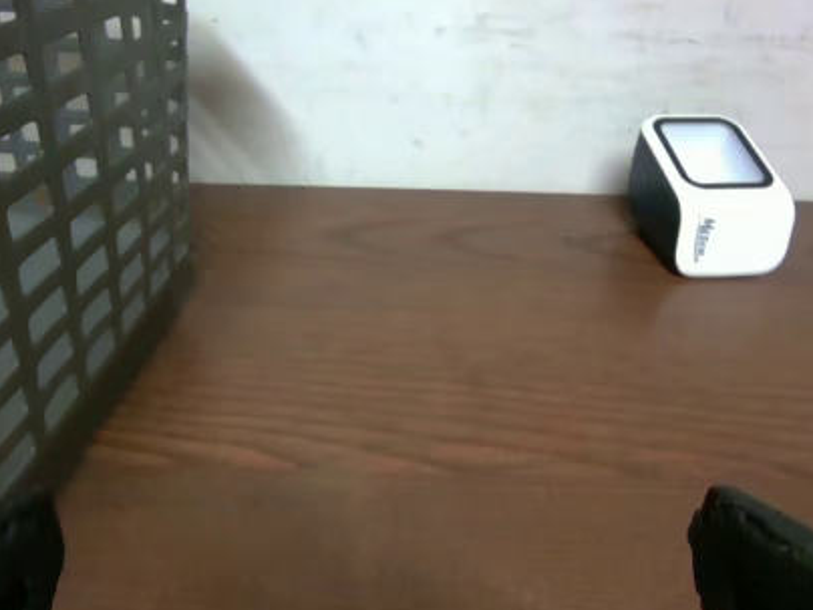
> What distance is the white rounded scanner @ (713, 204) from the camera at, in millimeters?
454 mm
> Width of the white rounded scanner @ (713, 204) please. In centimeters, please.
11.5 cm
